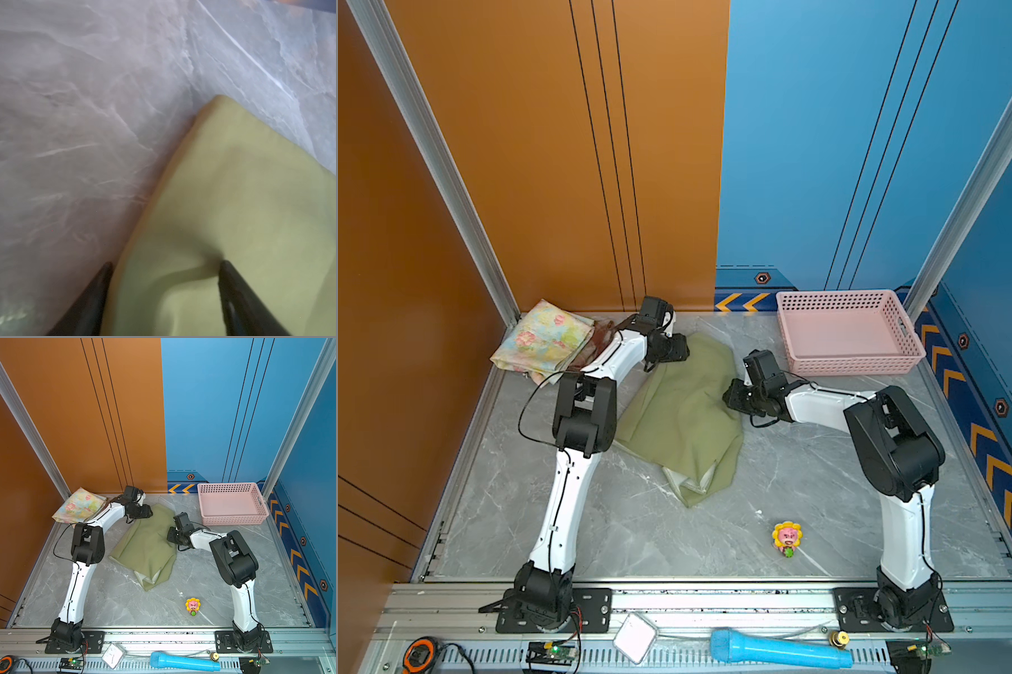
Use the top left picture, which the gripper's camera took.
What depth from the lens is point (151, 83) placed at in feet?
0.377

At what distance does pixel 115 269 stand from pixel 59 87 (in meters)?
0.091

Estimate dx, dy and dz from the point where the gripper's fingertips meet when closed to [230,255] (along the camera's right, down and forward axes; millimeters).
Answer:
(38, -1, 16)

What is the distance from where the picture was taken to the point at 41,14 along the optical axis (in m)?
0.096

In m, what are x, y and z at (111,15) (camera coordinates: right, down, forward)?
(-0.034, -0.084, 0.109)

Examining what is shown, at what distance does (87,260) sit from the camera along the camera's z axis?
9.6 cm

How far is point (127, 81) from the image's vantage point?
0.360 ft

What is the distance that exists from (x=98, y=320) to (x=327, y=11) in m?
0.297

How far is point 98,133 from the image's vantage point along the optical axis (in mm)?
102

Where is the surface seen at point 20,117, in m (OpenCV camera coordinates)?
(-0.071, -0.023, 0.090)

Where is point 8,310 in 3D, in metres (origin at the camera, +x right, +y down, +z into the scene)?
(-0.071, 0.059, 0.084)

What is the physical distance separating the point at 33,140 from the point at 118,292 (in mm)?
79

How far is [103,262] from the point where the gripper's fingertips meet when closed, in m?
0.033

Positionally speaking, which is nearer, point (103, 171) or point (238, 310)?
point (238, 310)

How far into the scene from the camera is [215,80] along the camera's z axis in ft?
0.433

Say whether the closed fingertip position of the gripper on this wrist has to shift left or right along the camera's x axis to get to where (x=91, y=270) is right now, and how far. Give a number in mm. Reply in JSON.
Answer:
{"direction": "left", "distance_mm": 38}

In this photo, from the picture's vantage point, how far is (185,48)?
125mm

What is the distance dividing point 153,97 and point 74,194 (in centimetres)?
6.8

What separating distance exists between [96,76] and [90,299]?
9.9 centimetres

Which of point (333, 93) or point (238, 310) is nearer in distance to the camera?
point (238, 310)

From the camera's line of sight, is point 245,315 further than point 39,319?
No

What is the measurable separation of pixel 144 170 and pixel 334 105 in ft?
0.640

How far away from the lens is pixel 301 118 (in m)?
0.161

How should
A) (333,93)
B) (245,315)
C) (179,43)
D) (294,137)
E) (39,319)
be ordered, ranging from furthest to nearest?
(333,93), (294,137), (179,43), (39,319), (245,315)

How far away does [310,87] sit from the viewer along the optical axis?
169 millimetres

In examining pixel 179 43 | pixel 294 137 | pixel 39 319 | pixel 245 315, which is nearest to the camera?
pixel 245 315

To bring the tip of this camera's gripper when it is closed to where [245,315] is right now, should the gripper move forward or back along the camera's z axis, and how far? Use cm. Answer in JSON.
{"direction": "back", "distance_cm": 2.8}
